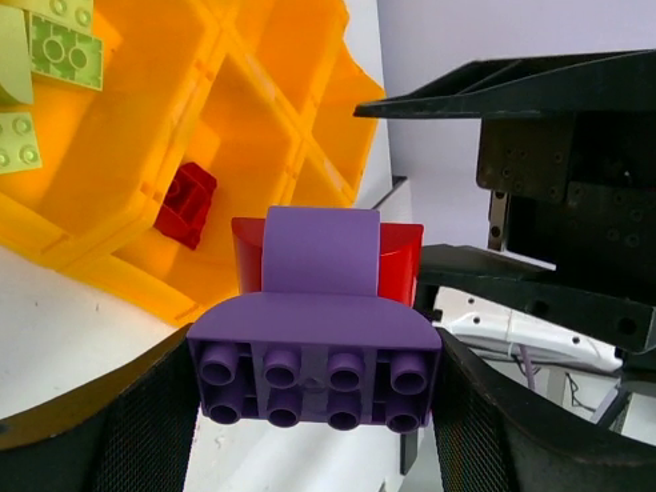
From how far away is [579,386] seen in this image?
0.92 m

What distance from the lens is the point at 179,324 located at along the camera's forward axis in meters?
0.40

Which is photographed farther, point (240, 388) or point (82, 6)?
point (82, 6)

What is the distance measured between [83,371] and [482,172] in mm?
295

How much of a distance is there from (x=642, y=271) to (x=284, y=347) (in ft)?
0.52

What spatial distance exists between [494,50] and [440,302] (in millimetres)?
376

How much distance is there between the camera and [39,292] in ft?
1.08

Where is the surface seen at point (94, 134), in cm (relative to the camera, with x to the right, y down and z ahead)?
(-14.8, -7.0, 33.4)

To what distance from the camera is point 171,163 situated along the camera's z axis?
314 mm

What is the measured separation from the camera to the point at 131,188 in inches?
11.60

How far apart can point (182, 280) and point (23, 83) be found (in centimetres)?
18.3

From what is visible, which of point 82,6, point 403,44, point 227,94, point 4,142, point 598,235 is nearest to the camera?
point 598,235

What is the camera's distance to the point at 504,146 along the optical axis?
244 mm

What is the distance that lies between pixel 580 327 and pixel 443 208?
2.217ft

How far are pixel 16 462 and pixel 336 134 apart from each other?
1.741 feet

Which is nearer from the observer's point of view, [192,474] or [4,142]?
[4,142]

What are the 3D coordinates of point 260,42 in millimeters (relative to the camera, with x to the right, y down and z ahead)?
(-63, -191, 498)

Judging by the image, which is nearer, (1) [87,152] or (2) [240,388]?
(2) [240,388]

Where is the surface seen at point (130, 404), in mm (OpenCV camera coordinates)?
(-36, 29, 93)

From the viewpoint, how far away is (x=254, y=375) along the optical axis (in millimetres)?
129

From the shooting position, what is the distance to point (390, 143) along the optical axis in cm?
85.5

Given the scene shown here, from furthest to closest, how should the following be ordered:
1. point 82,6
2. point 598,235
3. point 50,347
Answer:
point 50,347 → point 82,6 → point 598,235

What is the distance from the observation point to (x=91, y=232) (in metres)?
0.29
